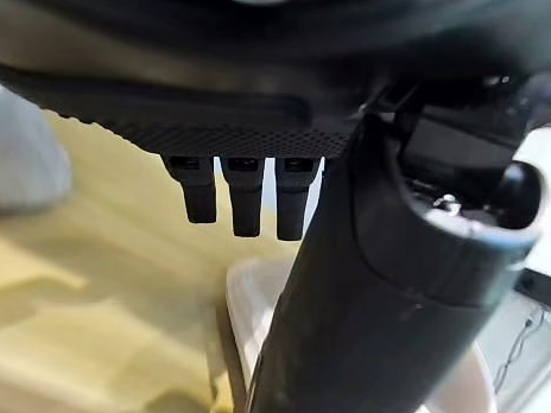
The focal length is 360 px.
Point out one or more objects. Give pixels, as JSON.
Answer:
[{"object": "shelf", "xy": [63, 316]}]

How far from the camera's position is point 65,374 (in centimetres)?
12.6

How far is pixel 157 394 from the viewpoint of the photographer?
0.130 metres

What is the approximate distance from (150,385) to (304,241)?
101mm

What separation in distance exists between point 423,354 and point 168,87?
60 mm

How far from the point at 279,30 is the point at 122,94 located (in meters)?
0.026

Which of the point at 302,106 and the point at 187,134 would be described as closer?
the point at 302,106

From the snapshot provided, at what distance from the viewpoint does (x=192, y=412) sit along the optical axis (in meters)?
0.132

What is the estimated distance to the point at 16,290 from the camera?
0.128 metres

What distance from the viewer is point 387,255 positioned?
0.054 meters

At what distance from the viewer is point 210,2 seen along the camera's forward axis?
44mm

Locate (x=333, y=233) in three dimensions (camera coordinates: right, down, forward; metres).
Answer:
(0.010, 0.005, 0.060)

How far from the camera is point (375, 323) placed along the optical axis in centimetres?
5.9

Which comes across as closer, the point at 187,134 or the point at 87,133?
the point at 187,134

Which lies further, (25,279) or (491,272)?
(25,279)

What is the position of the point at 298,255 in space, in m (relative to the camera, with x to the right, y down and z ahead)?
(0.005, 0.010, 0.070)

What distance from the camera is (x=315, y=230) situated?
0.212ft

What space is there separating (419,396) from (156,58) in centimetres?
7.3
